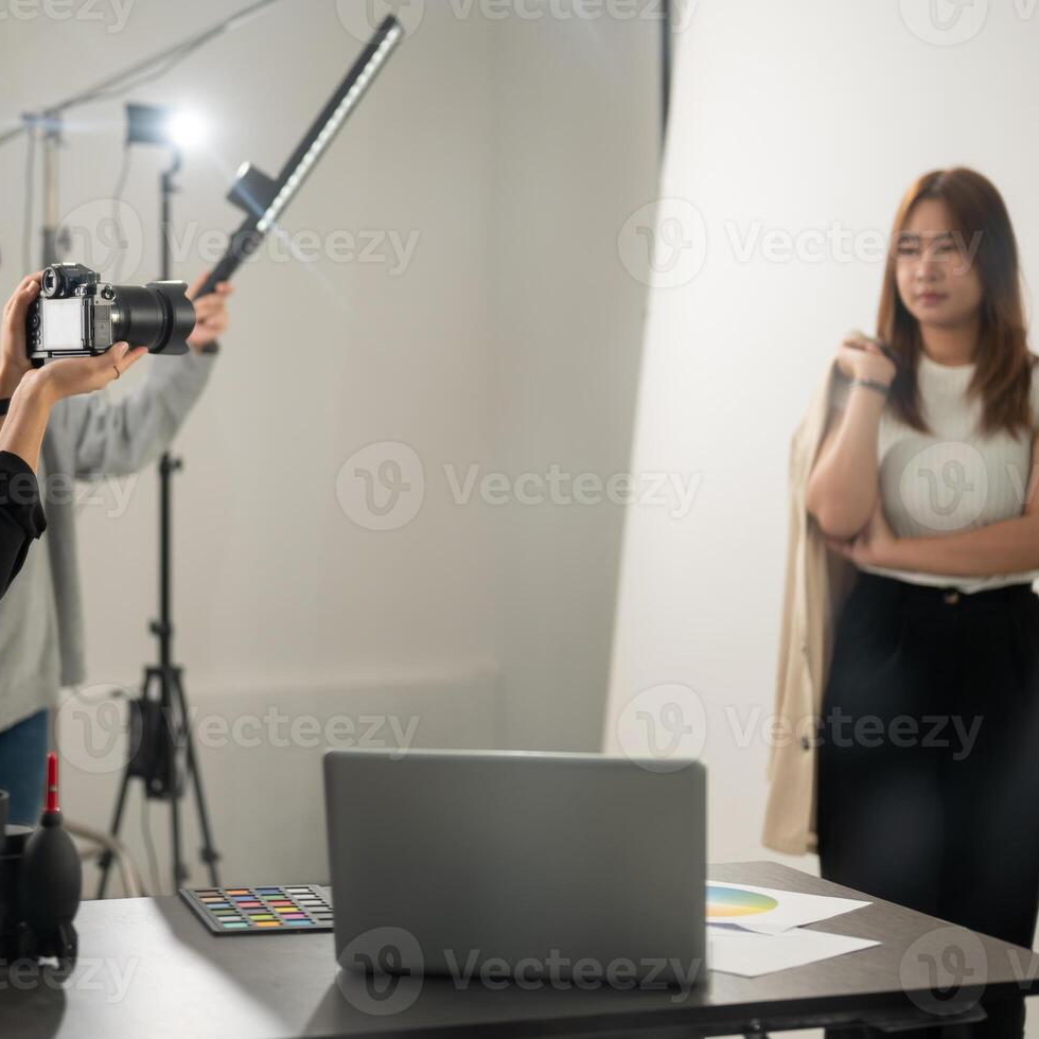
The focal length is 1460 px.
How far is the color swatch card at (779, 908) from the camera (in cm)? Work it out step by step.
Edges: (708, 883), (870, 903)
Physical span ≈ 17.6 cm
Apparent span = √((870 - 708)² + (903 - 883)²) = 163 px
Distance from the camera = focal length · physical span / apparent span = 1460 · 17.6 / 163 = 157.6 cm
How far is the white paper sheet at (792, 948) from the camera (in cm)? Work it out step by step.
Edges: (706, 939), (878, 944)
Physical span ≈ 16.6 cm
Apparent span = √((878 - 706)² + (944 - 939)²) = 172 px
Distance from the camera = focal length · physical span / apparent span = 1460 · 16.6 / 172 = 140.9 cm
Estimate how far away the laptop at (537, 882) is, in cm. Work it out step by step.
Edges: (330, 867), (706, 872)
Physical span ≈ 33.2 cm
Apparent span = √((706 - 330)² + (872 - 867)²) = 376 px
Distance from the camera = focal length · physical span / apparent span = 1460 · 33.2 / 376 = 128.9 cm
